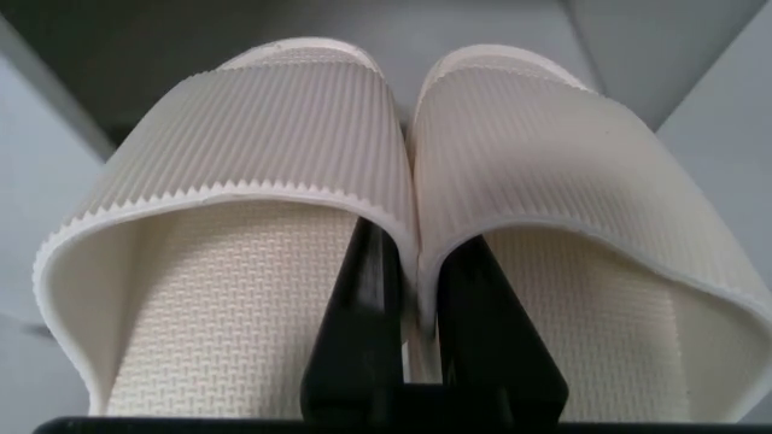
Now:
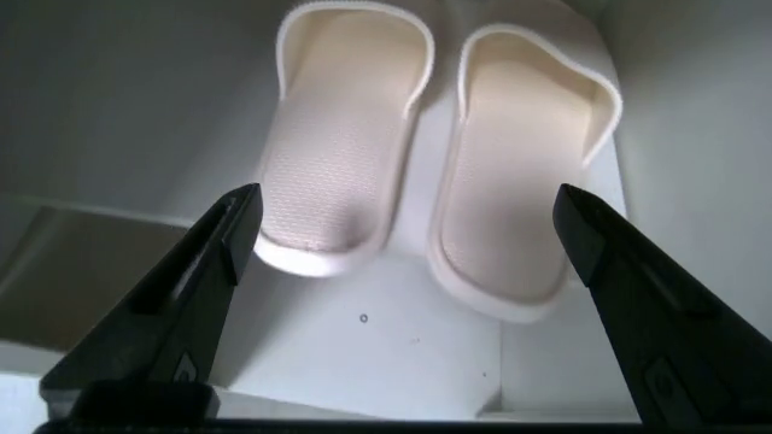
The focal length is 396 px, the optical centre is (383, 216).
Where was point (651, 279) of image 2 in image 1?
on the gripper
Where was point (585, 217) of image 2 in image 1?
on the gripper
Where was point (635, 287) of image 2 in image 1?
on the gripper
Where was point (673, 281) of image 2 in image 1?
on the gripper
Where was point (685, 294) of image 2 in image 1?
on the gripper
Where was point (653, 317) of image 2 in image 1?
on the gripper
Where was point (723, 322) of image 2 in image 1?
on the gripper
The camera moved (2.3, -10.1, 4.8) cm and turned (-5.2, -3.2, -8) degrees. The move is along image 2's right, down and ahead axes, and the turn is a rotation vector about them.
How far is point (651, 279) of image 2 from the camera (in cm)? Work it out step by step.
Match in image 1: it moves with the camera, so can't triangulate
Estimated depth ≈ 8.2 cm
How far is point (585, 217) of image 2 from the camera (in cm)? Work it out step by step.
Match in image 1: it moves with the camera, so can't triangulate
Estimated depth ≈ 10.3 cm
